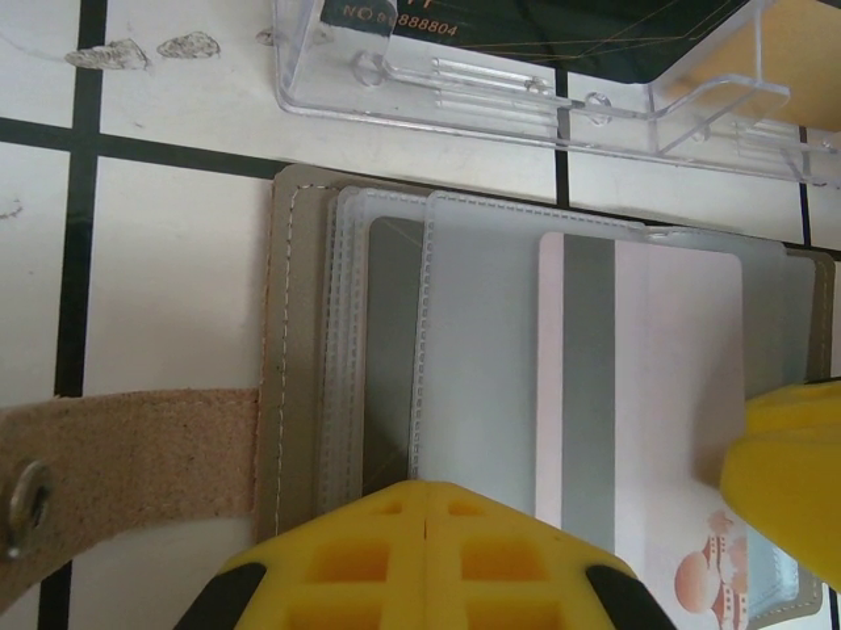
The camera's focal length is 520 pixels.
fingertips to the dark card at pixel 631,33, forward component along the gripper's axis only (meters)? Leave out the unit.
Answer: 0.066
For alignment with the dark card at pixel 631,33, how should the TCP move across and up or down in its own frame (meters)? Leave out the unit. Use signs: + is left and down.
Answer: [-0.047, -0.078]
